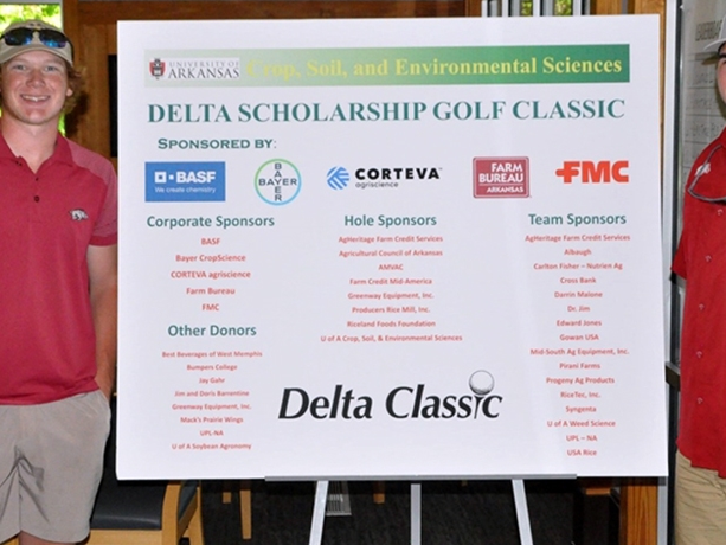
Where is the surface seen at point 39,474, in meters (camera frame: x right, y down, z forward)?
(-0.74, 0.46, 2.78)

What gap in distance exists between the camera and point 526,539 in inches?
103

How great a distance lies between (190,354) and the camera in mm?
2569

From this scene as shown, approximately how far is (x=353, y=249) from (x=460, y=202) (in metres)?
0.24

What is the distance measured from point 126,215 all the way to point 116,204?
0.31 m

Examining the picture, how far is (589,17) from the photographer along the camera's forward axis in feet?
8.18

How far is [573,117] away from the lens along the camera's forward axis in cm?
252

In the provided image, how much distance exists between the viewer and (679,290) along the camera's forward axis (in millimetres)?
3877

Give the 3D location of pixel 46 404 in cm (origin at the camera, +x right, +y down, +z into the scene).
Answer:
(-71, 30, 274)

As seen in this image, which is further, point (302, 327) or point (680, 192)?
point (680, 192)

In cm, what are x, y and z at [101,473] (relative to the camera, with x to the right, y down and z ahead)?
(-62, 47, 288)

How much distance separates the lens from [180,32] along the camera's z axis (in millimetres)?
2539

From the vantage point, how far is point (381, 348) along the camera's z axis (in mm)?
2551

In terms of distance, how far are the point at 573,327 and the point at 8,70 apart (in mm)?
1358

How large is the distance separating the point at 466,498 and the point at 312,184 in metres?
2.91

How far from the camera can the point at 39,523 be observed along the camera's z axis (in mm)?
2809

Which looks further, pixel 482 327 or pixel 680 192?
pixel 680 192

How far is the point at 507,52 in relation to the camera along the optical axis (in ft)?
8.23

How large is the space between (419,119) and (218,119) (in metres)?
0.42

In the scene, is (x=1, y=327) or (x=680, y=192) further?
(x=680, y=192)

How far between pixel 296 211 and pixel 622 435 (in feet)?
2.74
